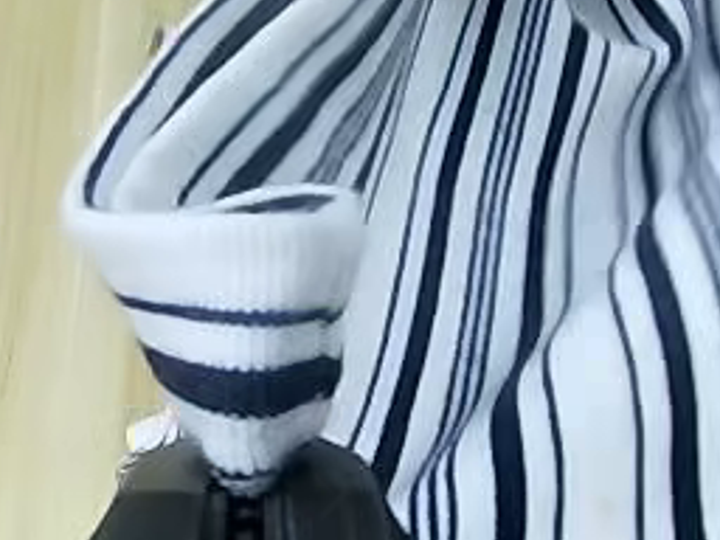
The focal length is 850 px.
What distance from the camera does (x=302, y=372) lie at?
7.3cm

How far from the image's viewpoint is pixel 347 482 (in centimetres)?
7.4

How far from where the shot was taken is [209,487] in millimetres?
72

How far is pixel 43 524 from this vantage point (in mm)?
263

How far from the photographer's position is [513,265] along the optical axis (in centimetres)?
18.0

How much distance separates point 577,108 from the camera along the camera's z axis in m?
0.194

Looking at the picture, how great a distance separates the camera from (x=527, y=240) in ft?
0.597

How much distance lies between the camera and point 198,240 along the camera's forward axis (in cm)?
6.9

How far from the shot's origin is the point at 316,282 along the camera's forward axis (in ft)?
0.232
